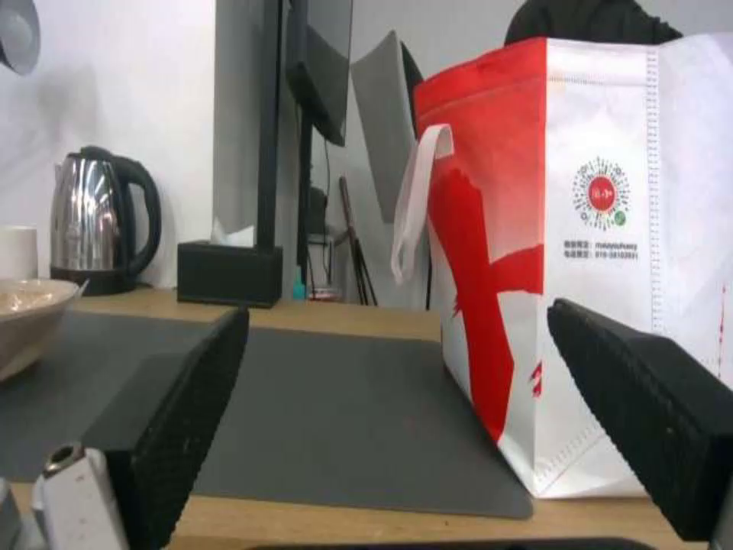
Find the distance between the point at (x=662, y=76) and the camera. 299 mm.
Find the distance between the point at (x=8, y=205) and the camera. 888 mm.
Find the distance between the point at (x=544, y=215) and the camera. 301 mm.
Find the distance between the point at (x=600, y=284) and the camera. 295 mm.
Find the distance between the point at (x=594, y=431) and the camera. 301 mm.
Find the distance between the point at (x=363, y=253) and the camera. 3178 mm.
Measure how far the point at (x=544, y=215) and the point at (x=8, y=205) are from each other. 1174 mm.
Can you tell how far the point at (x=43, y=229) is from the camera? 896 mm.
